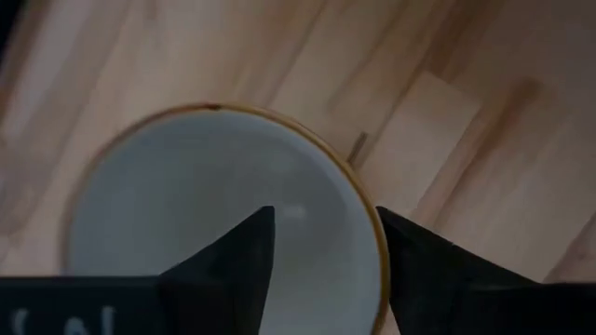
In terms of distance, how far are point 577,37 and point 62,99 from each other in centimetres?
31.5

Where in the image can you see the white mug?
(186, 214)

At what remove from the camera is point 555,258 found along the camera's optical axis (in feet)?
0.60

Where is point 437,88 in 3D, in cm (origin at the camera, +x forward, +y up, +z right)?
(17.8, 4.8, 8.1)

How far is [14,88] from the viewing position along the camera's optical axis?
196 millimetres

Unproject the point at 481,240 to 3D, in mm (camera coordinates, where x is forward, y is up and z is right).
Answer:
(185, -44, 113)

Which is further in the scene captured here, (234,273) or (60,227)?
(60,227)

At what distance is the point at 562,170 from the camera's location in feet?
0.58

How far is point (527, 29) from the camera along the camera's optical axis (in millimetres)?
171

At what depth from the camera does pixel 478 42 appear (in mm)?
174

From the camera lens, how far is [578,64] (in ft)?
0.56

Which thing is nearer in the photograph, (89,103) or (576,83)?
(576,83)

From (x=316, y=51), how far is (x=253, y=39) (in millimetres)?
39

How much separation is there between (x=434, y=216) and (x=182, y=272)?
0.540 ft

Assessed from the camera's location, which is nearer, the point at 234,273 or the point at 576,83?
the point at 234,273

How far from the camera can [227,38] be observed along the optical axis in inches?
7.20

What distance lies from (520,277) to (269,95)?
155 millimetres

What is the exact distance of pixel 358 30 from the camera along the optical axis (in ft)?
0.58
